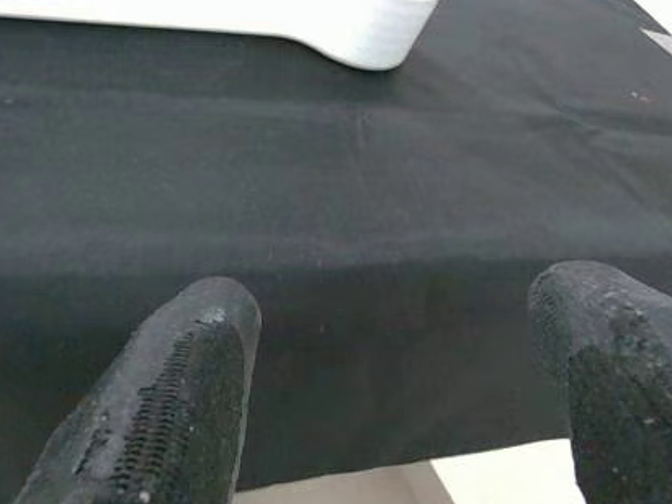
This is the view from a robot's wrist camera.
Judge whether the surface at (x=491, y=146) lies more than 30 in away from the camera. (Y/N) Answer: N
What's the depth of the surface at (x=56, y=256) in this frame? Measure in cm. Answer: 17.9 cm
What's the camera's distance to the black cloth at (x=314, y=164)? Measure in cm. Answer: 24.3 cm
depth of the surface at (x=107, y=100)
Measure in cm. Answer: 22.6 cm
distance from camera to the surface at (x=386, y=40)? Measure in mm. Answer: 288 mm
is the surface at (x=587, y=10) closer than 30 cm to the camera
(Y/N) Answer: N
